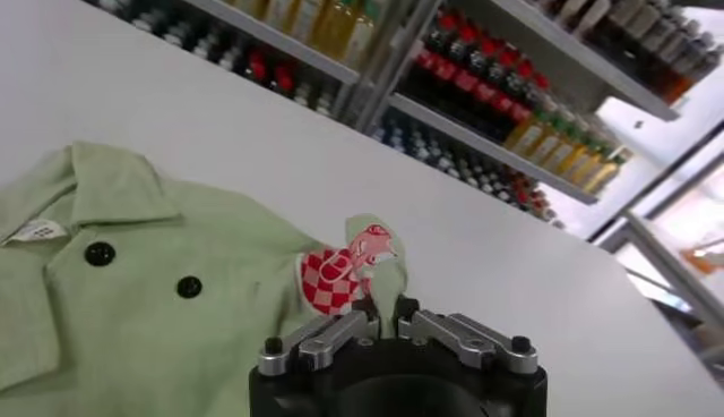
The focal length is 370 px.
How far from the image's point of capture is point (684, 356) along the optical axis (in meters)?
0.586

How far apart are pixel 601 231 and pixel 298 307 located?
53.96 inches

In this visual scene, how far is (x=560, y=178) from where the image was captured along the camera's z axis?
128.9 centimetres

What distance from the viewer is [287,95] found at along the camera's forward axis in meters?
1.077

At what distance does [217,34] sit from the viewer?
3.658ft

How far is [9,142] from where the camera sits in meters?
0.263

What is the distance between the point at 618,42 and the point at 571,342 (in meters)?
1.036

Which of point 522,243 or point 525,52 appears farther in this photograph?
point 525,52

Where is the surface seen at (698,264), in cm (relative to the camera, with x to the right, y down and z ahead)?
(101.6, 15.1, 111.7)

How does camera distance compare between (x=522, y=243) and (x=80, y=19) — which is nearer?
(x=80, y=19)

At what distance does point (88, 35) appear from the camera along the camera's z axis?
0.400 metres

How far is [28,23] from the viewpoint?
0.367m

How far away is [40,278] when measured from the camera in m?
0.206

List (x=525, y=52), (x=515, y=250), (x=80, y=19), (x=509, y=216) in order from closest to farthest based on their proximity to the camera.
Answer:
(x=80, y=19) < (x=515, y=250) < (x=509, y=216) < (x=525, y=52)

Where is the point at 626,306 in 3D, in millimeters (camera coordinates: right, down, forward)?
(432, 150, 605)

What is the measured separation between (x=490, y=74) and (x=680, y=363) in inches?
32.49
